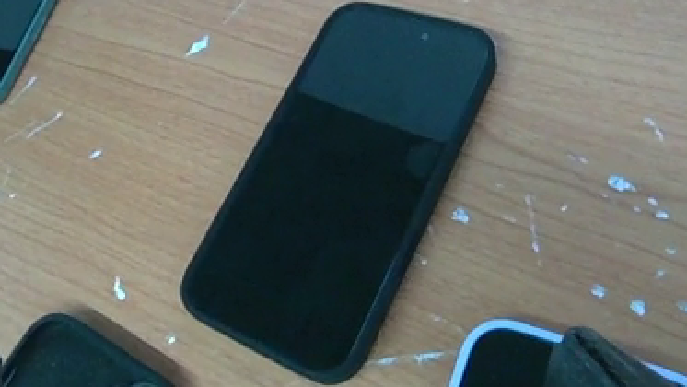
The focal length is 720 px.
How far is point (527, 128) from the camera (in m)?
0.28
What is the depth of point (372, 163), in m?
0.28
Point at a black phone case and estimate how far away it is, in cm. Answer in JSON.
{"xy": [402, 258], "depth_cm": 25.5}
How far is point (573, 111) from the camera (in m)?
0.27
